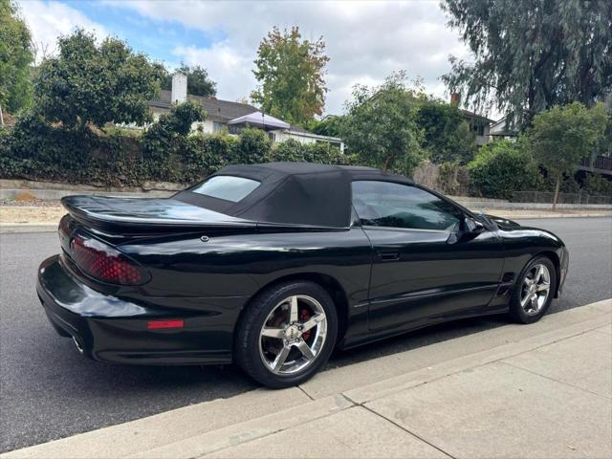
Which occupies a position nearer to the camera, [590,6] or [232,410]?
[232,410]

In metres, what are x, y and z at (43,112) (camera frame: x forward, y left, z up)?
(13.98, 7.59, 3.39)

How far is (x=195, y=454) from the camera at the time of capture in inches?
90.0

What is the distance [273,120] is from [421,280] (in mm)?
24468

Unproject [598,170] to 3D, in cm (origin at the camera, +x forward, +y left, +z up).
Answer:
(3716, -2245, 452)

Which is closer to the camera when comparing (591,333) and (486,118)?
(591,333)

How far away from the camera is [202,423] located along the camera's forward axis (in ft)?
8.80

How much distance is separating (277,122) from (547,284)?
23321 mm

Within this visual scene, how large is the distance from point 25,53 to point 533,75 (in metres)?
30.1

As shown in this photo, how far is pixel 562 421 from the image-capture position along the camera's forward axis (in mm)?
2852

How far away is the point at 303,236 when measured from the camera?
327cm

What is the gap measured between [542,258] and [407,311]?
197 centimetres

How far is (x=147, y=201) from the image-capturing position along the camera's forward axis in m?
3.87

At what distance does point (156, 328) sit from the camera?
2.76 meters

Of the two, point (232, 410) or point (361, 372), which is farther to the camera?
point (361, 372)

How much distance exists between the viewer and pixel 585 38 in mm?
29453

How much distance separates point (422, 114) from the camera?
141 ft

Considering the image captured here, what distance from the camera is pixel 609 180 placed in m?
37.7

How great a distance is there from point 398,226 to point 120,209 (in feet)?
6.79

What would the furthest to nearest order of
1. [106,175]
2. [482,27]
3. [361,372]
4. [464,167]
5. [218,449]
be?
[482,27] → [464,167] → [106,175] → [361,372] → [218,449]

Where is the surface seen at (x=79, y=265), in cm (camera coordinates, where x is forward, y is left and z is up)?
(305, 143, -23)

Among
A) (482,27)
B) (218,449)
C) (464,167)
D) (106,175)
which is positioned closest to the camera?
(218,449)

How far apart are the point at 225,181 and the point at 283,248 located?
131cm
